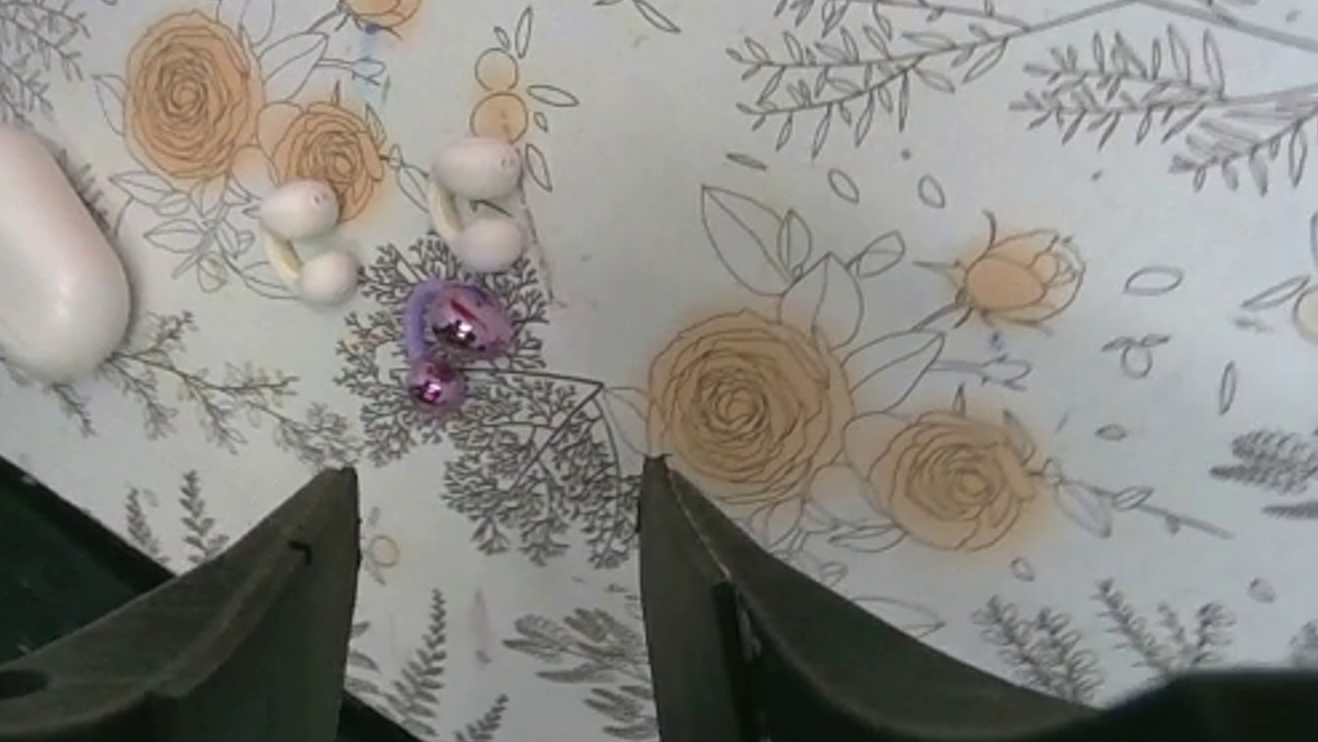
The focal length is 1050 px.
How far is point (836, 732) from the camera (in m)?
0.061
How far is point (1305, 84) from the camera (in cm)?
16.8
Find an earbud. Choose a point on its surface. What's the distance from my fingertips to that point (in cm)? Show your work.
Where the fingertips would meet: at (498, 494), depth: about 14.9 cm
Earbud: at (481, 166), depth: about 21.0 cm
Forward = object depth - fingertip depth = 21.0 - 14.9 = 6.1 cm
Right of the fingertips: about -0.4 cm
Down from the fingertips: about -5.7 cm
Straight-line distance = sqrt(forward^2 + right^2 + down^2) = sqrt(6.1^2 + (-0.4)^2 + (-5.7)^2) = 8.4 cm
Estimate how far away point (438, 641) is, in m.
0.244
